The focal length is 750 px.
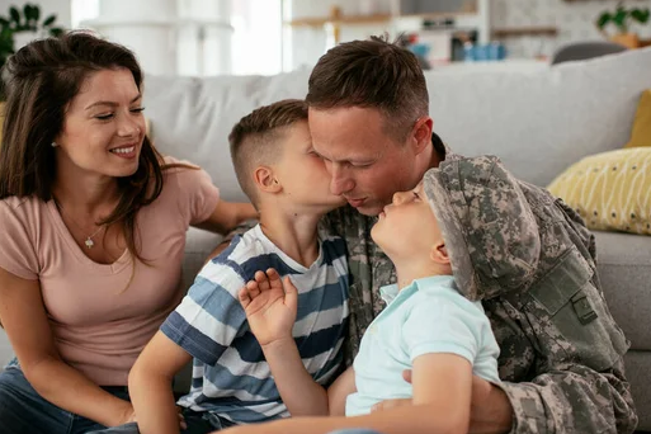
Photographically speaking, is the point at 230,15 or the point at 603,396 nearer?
the point at 603,396

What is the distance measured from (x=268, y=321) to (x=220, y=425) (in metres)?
0.24

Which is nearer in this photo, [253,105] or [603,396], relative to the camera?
[603,396]

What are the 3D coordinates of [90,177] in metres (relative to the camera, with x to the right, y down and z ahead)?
(-0.46, -0.08, 1.49)

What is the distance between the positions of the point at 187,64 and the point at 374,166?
5.36 m

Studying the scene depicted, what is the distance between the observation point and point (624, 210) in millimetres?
1737

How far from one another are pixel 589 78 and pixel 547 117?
0.18m

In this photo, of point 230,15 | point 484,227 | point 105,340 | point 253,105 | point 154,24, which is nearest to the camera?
point 484,227

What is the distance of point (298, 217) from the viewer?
1272 mm

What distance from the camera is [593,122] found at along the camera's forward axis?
2.20 meters

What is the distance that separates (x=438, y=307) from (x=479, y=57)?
5.64m

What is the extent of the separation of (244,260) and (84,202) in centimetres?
47

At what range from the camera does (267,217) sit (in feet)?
4.25

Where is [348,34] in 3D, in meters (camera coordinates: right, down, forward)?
(0.26, -2.10, 8.60)

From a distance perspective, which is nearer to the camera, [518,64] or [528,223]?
[528,223]

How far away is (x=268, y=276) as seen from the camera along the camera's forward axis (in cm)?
120

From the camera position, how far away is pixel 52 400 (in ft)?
4.57

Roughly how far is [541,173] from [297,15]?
700 cm

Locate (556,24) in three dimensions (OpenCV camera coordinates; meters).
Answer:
(2.41, -2.00, 7.72)

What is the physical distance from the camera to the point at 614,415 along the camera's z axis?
108 centimetres

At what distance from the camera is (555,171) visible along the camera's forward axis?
2.21 metres

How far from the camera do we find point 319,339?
4.18 ft

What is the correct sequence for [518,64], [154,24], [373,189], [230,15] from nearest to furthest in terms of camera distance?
1. [373,189]
2. [518,64]
3. [154,24]
4. [230,15]
